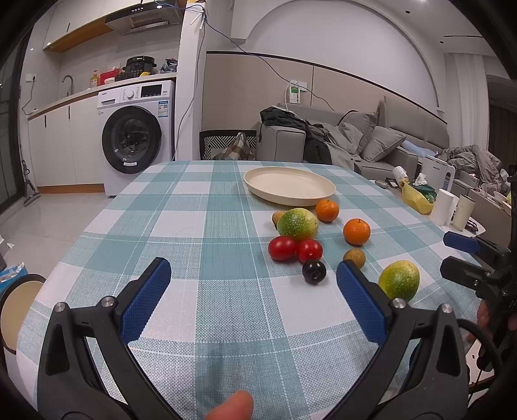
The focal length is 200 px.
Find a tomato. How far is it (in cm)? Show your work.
Pixel: (281, 248)
Edges: (268, 249), (296, 249)
Size in the image = 296 − 268 = 28 px
Actual size ≈ 3.9 cm
Depth = focal length × actual size ÷ size in the image = 200 × 3.9 ÷ 28 = 27.9 cm
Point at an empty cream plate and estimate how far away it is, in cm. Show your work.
Pixel: (289, 189)
Edges: (244, 181), (335, 192)
Size in the image = √((335 − 244)² + (192 − 181)²) = 92 px
Actual size ≈ 23.6 cm
Depth = focal length × actual size ÷ size in the image = 200 × 23.6 ÷ 92 = 51.3 cm
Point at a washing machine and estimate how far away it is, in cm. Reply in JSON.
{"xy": [135, 139], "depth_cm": 145.9}
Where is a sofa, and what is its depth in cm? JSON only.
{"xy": [378, 170], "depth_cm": 153.9}
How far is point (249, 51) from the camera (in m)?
1.716
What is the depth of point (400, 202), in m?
0.521
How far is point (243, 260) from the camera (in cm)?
27.4
